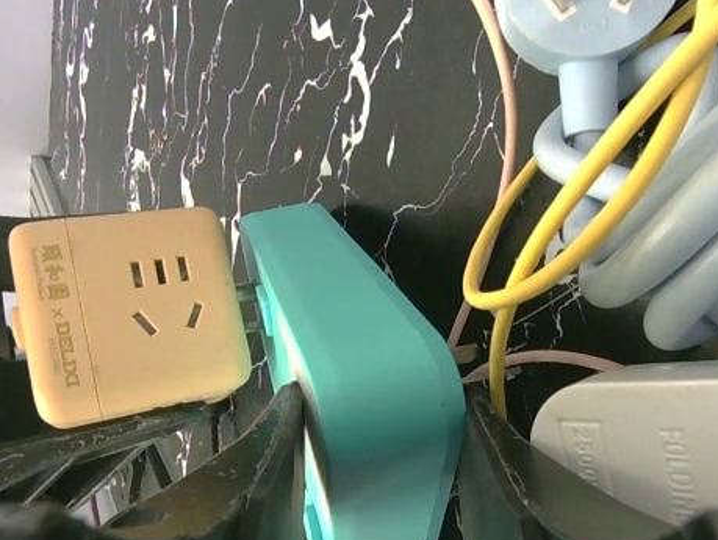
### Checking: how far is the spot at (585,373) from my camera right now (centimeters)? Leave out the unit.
15.1

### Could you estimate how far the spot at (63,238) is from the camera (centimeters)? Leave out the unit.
17.3

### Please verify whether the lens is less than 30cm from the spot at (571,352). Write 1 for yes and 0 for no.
1

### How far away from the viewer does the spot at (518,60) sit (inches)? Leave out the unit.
6.4

